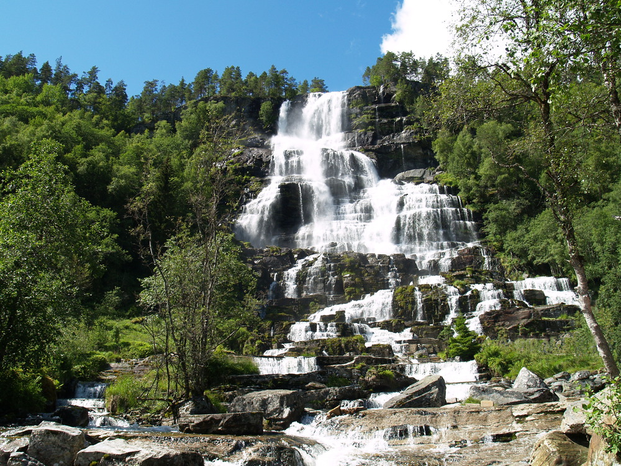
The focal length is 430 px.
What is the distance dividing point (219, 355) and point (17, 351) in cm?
728

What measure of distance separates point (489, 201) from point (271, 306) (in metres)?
27.4

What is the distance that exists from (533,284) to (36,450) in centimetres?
3060

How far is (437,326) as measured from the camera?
2620cm

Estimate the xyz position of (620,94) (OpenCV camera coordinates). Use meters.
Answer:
(5.69, -2.53, 7.85)

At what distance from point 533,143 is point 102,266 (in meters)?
25.4

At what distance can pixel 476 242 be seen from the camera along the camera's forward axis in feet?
137

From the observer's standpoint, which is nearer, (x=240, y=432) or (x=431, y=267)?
(x=240, y=432)

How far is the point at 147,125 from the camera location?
3105 inches

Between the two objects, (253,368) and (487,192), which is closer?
(253,368)

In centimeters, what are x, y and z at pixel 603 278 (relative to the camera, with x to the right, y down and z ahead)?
(1777, 273, 2592)

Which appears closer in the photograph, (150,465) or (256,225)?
(150,465)

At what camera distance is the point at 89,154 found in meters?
44.8

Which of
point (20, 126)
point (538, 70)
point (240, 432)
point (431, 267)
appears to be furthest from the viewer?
point (20, 126)

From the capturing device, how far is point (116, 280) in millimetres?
37062

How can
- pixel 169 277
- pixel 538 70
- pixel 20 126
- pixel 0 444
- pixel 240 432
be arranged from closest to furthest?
pixel 538 70, pixel 0 444, pixel 240 432, pixel 169 277, pixel 20 126

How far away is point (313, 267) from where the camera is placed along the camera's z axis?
36.6 metres

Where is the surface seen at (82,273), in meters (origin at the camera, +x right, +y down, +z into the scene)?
(-14.26, 2.54, 26.75)

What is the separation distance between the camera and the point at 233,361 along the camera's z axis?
57.0ft

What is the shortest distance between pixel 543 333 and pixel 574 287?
8.90 meters

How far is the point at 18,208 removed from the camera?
1334cm

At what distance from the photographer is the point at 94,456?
275 inches

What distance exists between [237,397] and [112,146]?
4775cm
